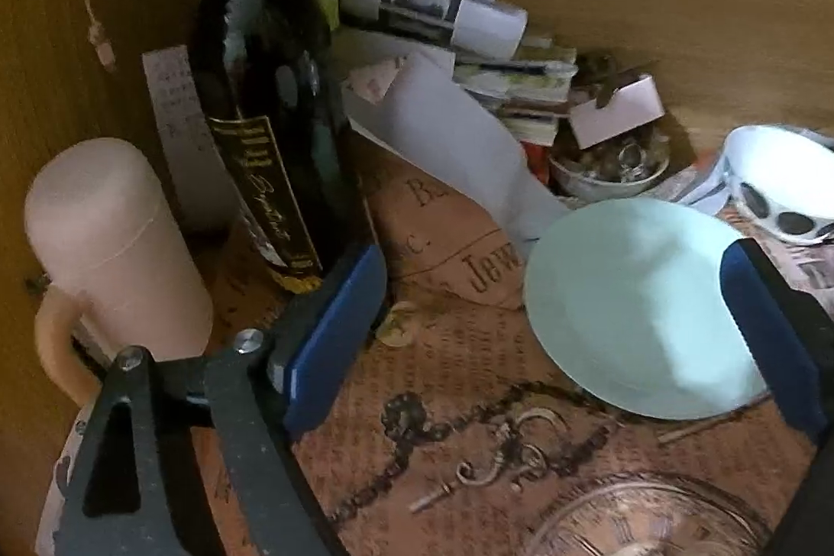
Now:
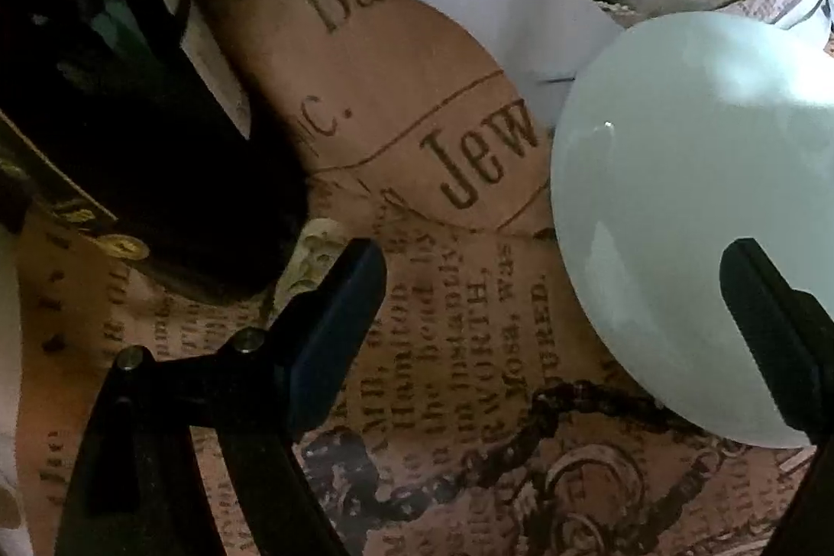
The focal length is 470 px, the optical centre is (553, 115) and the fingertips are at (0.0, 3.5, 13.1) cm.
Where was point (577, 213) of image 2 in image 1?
[536, 297]
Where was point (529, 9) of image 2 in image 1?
[517, 200]
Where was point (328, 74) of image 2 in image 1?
[420, 226]
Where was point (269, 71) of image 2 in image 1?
[390, 221]
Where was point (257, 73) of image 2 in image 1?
[383, 221]
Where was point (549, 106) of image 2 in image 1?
[525, 249]
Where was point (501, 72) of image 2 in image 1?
[500, 229]
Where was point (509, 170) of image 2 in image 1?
[504, 276]
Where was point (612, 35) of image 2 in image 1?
[563, 214]
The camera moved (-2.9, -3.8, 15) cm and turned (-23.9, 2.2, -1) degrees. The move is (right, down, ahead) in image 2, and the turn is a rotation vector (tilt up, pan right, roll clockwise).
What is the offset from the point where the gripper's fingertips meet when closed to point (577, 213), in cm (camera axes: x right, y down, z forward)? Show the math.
Match in image 1: (536, 297)
Lens distortion: too large to triangulate
Depth ≈ 13.6 cm
Right of the camera = (x - centre x) × depth / focal length = (577 - 553) × 13.6 / 470 = 0.7 cm
Down from the camera = (y - centre y) × depth / focal length = (213 - 115) × 13.6 / 470 = 2.8 cm
Offset = (right, down, depth) - fingertips = (0.7, 2.8, 13.6) - (0.0, 3.5, 13.1) = (0.7, -0.7, 0.5) cm
Is that point where the fingertips would close? maybe
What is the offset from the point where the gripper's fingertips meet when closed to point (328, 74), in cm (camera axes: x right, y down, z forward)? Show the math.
Match in image 1: (420, 226)
Lens distortion: noticeable, but triangulation still works here
Corrected for the turn = (420, 226) rotated by (23.9, -2.2, 1) degrees = (401, 25)
Shift in x = 401 - 328 = 73 px
Pixels from centre = 401 - 553 = -152 px
Depth = (focal length × move right - pixels from centre × move ahead) / shift = (470 × (-2.9) - (-152) × 15) / 73 = (-1363 - (-2280)) / 73 = 917 / 73 = 12.6 cm
Right of the camera ≈ -6.6 cm
Down from the camera ≈ -1.2 cm
Offset = (right, down, depth) - fingertips = (-6.6, -1.2, 12.6) - (0.0, 3.5, 13.1) = (-6.6, -4.7, -0.5) cm
Is that point where the fingertips would close? no
